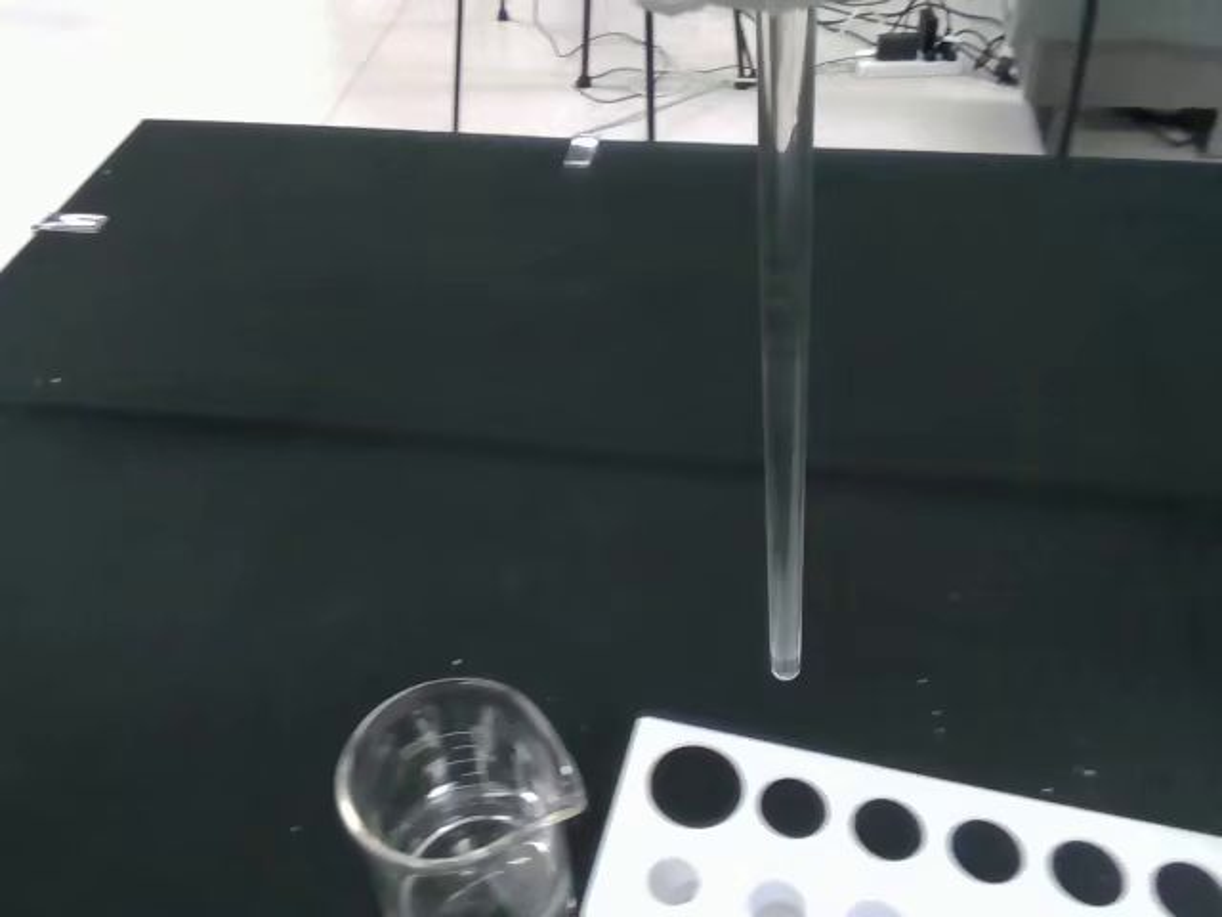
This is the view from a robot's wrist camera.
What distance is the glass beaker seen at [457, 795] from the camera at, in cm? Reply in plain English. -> In camera coordinates, the glass beaker seen at [457, 795] has a depth of 42.5 centimetres.
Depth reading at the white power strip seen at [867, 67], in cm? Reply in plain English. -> The white power strip seen at [867, 67] lies at roughly 247.0 centimetres from the camera.
